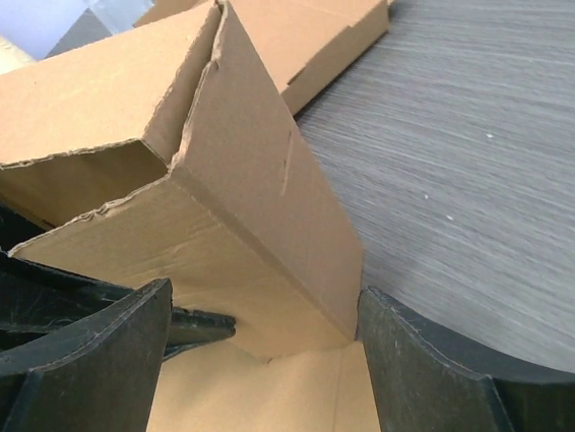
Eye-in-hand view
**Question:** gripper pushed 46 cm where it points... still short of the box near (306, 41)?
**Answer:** No.

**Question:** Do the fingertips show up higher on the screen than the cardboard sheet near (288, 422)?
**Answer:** Yes.

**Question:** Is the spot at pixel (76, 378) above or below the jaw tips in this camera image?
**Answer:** Below.

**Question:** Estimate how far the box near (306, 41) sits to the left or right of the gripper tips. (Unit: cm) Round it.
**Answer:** right: 3

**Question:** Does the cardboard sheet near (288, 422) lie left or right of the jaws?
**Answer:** right

